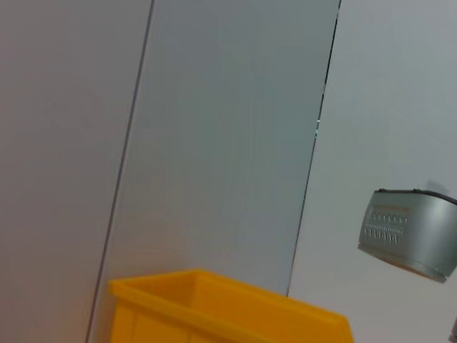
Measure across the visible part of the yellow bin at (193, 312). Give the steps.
Real span ≈ 21.1 cm
Edge pixels: (114, 313), (334, 313)
Span in pixels = 334 − 114 = 220 px
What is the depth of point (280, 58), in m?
0.73
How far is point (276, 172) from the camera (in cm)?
76.9
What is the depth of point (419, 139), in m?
0.80
